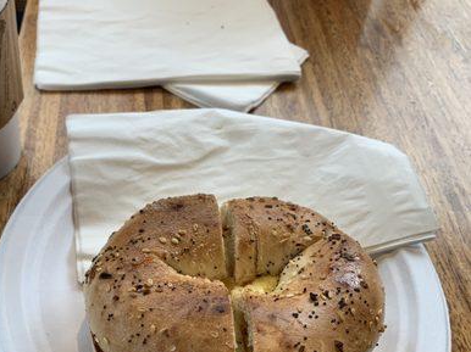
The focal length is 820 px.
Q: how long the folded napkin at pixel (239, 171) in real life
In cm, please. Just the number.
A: 17.1
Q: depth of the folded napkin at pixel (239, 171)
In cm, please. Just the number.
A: 40.6
